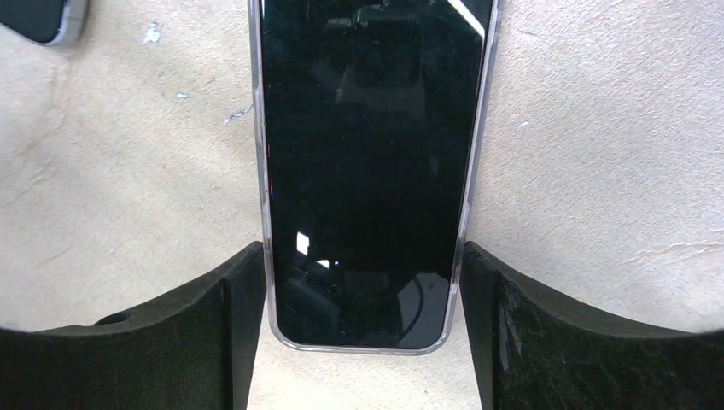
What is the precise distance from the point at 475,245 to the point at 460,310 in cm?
4.1

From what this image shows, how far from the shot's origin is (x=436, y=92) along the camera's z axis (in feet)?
0.40

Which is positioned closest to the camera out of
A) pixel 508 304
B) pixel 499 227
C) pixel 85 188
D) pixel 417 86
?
pixel 508 304

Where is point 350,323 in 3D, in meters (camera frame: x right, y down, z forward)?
(-0.008, 0.047, 0.154)

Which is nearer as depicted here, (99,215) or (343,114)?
(343,114)

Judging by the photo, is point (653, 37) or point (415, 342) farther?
point (415, 342)

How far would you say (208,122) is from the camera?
146mm

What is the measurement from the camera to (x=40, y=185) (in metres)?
0.17

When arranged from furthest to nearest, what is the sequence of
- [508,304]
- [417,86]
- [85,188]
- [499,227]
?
[85,188], [499,227], [417,86], [508,304]

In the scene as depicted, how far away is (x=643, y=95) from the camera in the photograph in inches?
4.66

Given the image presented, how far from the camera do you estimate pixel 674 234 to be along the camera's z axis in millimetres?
135

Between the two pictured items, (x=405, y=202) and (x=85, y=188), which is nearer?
(x=405, y=202)

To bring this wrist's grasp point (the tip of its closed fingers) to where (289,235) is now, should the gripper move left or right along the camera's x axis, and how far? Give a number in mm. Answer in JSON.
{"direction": "left", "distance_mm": 29}

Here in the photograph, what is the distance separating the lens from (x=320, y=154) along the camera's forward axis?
0.432ft

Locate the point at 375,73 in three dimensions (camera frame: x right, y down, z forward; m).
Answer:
(0.002, -0.045, 0.121)

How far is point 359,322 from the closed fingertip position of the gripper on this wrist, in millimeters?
31

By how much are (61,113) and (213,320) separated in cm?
13.1

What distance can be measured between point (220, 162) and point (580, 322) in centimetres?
13.7

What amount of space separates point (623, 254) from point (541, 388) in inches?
3.62

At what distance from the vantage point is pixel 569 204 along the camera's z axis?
0.450 ft

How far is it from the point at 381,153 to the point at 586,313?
0.08 m

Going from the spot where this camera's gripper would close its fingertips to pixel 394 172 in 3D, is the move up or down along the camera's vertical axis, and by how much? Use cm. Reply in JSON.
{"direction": "up", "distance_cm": 2.9}

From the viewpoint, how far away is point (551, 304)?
0.275 feet

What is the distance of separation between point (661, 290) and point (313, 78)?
155 mm

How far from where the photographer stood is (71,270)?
0.19 m

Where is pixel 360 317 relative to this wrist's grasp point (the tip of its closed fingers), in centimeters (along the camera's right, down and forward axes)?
(-0.2, 2.9, 0.4)

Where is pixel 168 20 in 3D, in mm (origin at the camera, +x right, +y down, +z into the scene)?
(-72, -69, 132)
